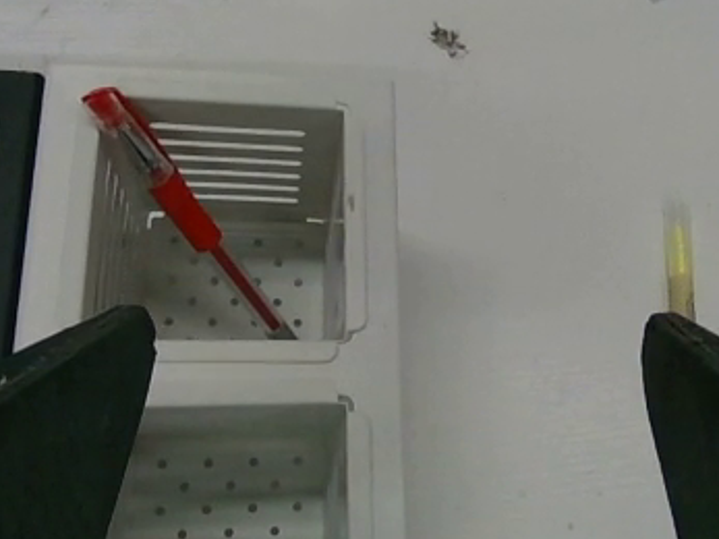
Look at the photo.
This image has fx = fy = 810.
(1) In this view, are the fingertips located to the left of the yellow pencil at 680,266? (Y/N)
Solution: Y
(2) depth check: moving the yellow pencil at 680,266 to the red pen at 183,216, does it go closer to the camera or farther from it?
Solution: Closer
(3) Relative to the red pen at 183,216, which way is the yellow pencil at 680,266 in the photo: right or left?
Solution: Right
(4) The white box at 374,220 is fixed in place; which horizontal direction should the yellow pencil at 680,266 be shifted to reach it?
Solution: Left
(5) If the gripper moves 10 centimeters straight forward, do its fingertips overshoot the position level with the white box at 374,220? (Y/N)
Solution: Y
